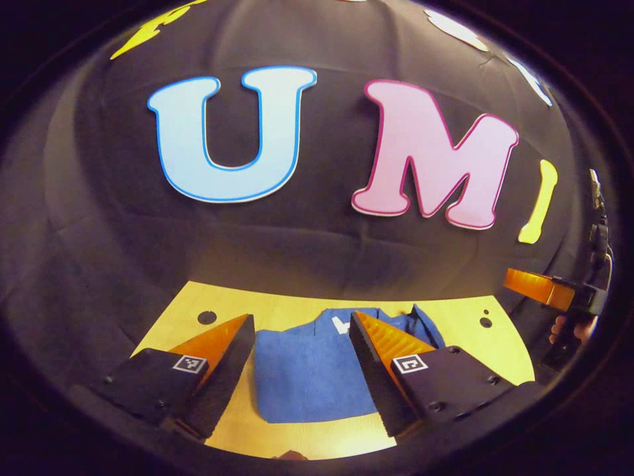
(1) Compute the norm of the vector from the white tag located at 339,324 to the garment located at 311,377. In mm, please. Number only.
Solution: 176
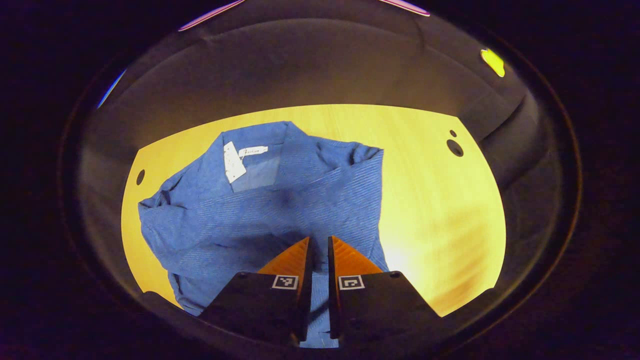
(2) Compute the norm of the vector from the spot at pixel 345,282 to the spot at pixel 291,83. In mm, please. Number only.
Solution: 318
